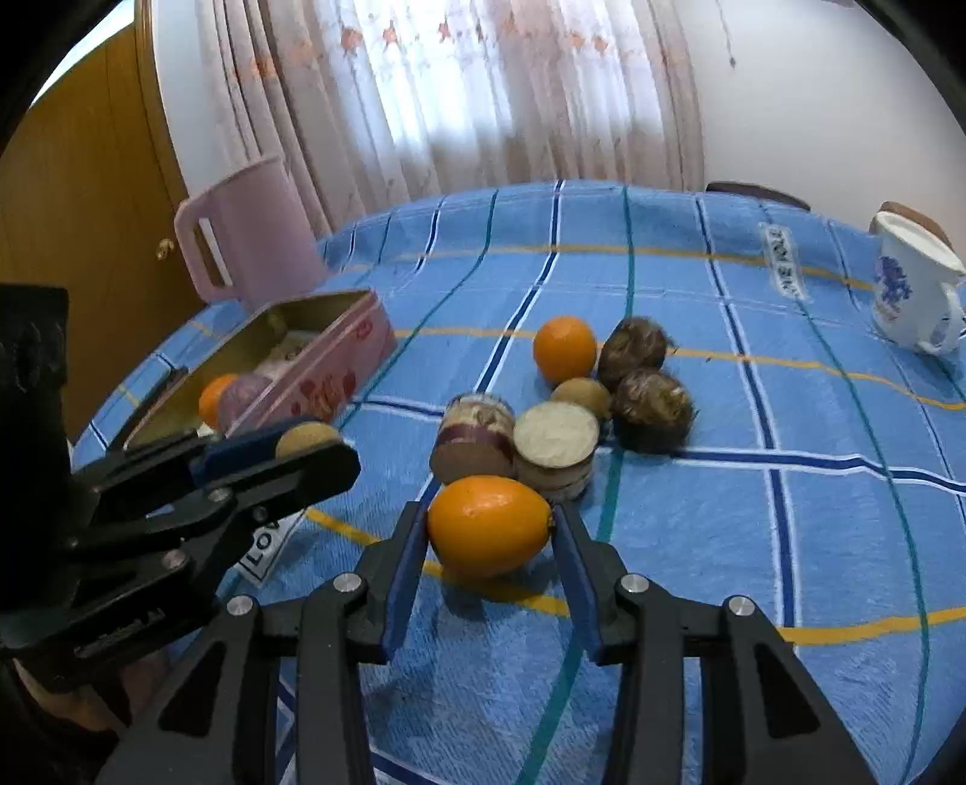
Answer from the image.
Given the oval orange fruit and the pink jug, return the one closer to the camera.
oval orange fruit

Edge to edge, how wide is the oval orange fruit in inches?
1.5

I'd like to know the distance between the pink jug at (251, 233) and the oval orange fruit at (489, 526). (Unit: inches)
19.5

